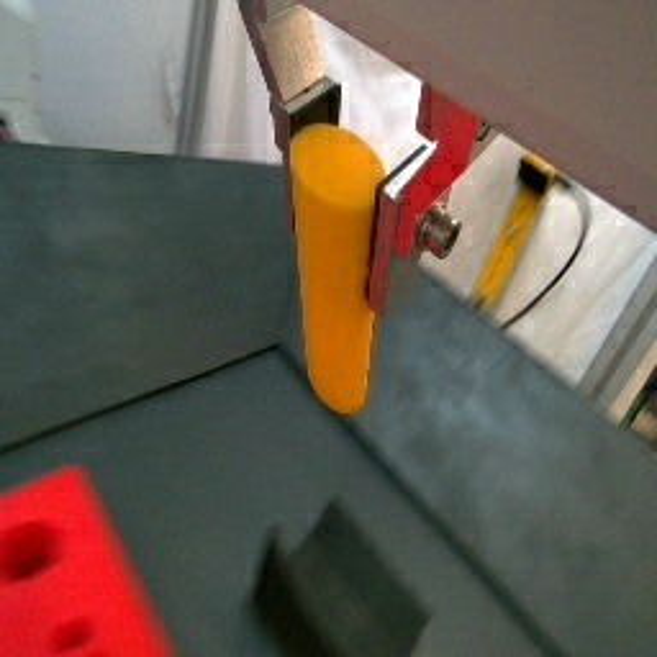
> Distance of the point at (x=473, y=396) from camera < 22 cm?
No
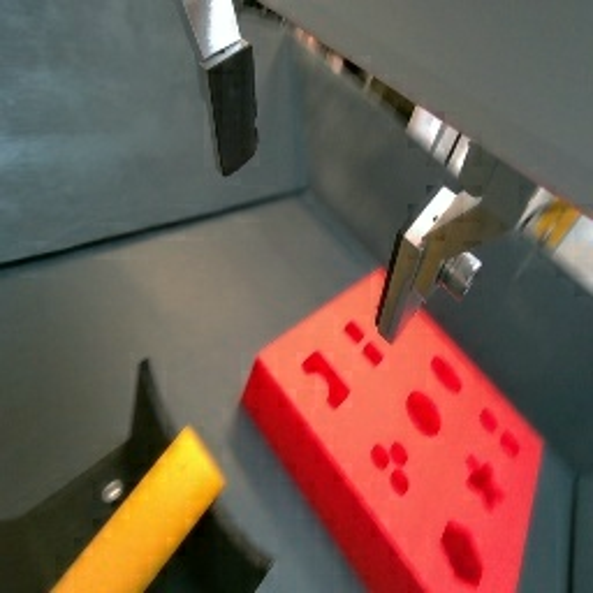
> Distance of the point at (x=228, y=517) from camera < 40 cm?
Yes
